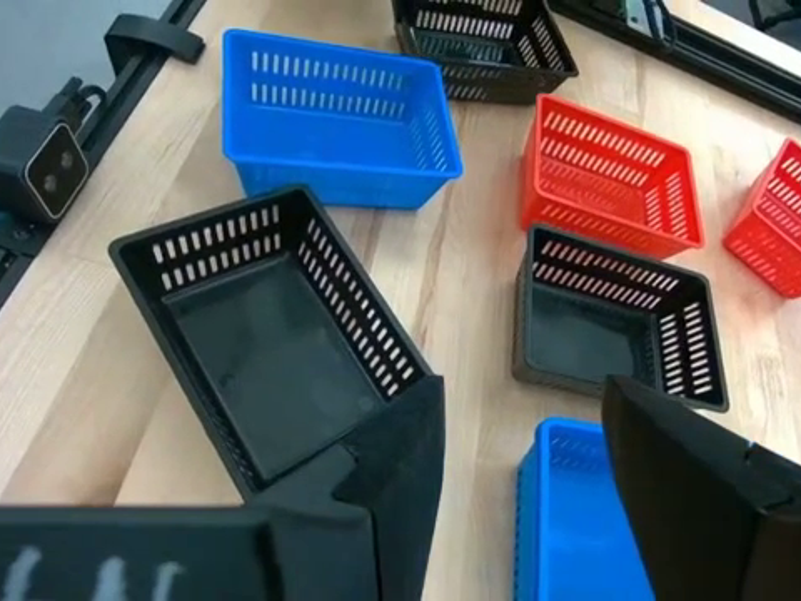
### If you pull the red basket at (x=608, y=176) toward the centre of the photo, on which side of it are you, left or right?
left

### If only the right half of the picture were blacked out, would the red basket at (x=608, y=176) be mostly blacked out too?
yes

